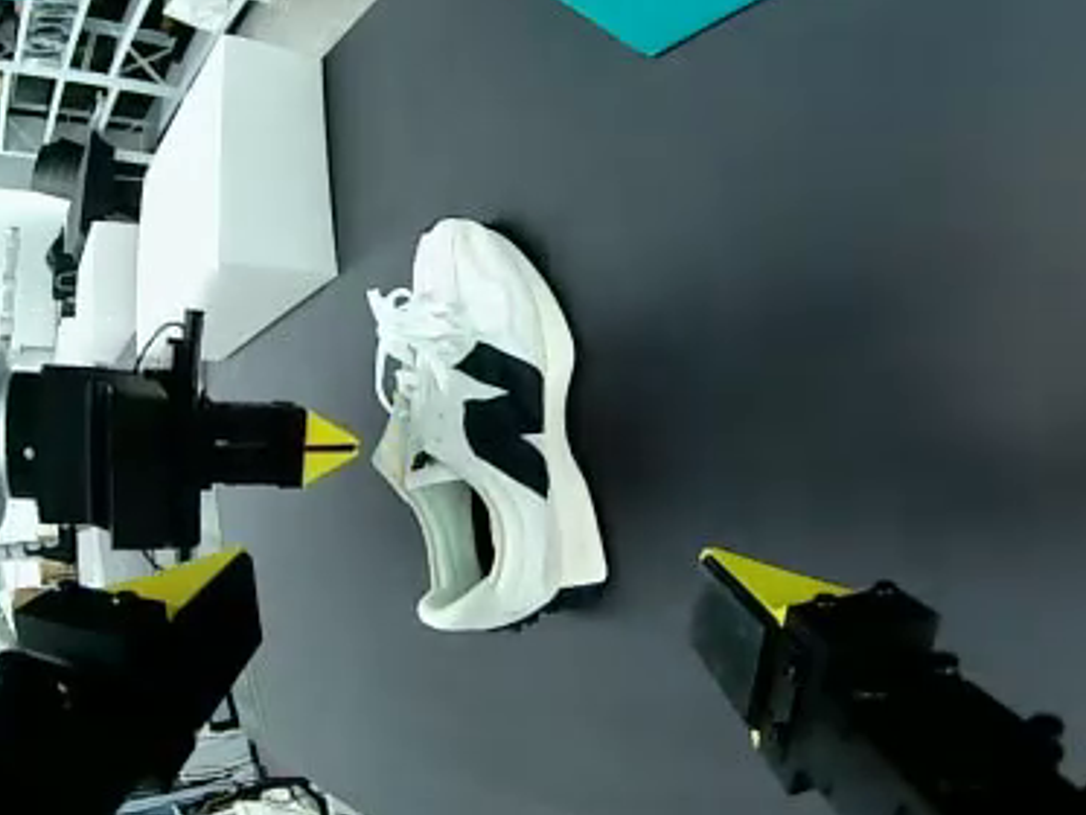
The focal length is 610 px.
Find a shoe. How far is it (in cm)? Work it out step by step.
Pixel: (476, 342)
Edges: (385, 437), (563, 411)
Apparent span = sqrt((563 - 385)^2 + (437 - 411)^2) = 180 px
Physical span ≈ 11.8 cm
Depth = focal length * physical span / apparent span = 610 * 11.8 / 180 = 40.0 cm
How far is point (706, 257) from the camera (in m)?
0.346
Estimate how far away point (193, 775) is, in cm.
166.1
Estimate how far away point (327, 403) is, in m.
0.659
